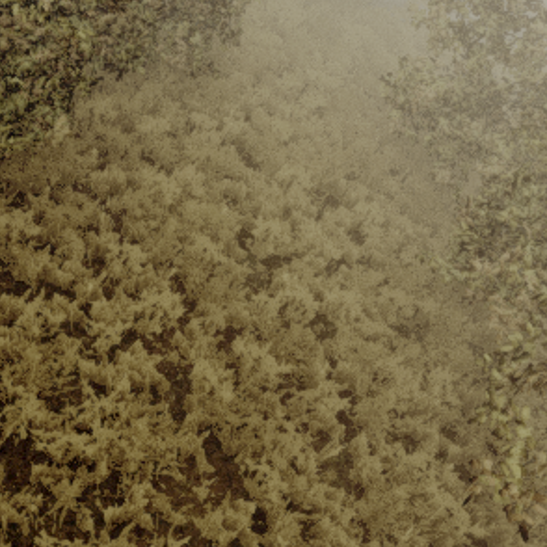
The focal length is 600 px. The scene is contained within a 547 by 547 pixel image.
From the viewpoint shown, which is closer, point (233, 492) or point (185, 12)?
point (233, 492)

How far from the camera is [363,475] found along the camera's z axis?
6.18 meters

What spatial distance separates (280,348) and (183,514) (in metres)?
2.03

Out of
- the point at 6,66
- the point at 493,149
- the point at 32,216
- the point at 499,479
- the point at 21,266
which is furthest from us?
the point at 493,149

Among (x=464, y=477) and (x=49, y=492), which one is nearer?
(x=49, y=492)

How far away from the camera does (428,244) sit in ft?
31.9

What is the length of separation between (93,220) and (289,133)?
157 inches

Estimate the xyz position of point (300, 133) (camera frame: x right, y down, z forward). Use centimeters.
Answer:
(44, -250, 1032)

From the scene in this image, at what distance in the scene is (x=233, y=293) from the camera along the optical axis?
7.53m

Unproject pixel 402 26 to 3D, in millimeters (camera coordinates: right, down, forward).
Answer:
(3493, -6806, 16045)

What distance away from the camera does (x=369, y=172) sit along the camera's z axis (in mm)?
10212

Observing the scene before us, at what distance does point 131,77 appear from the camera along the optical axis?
9.57 m

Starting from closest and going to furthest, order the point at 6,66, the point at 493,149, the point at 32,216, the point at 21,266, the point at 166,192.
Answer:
the point at 6,66 < the point at 21,266 < the point at 32,216 < the point at 166,192 < the point at 493,149

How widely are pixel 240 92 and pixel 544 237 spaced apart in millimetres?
5844

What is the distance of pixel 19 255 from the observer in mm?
6255

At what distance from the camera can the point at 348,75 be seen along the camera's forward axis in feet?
42.6

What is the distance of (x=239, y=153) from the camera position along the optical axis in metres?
9.86

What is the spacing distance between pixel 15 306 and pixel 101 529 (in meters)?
2.34

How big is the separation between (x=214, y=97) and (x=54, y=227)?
13.1ft

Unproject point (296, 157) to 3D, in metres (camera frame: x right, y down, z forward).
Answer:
(0.35, -1.97, 9.81)

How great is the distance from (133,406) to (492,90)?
763 centimetres

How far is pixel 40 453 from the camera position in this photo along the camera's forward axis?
5.50 m

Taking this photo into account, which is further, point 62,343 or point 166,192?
point 166,192
